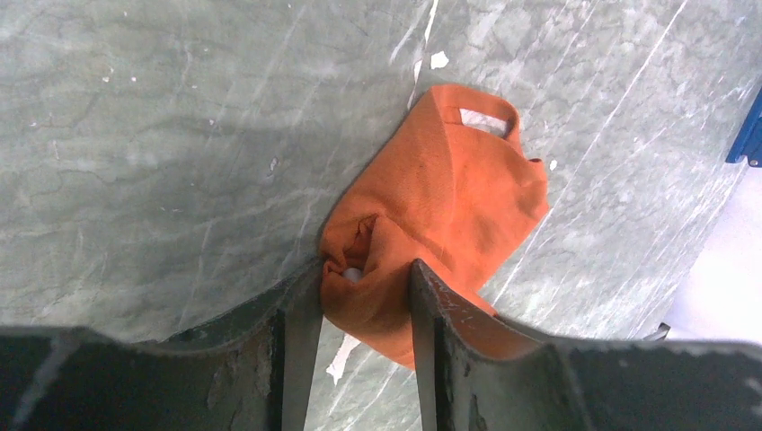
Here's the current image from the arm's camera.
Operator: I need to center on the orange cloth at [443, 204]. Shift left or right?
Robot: Right
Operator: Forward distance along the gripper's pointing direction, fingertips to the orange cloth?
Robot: 0.7 inches
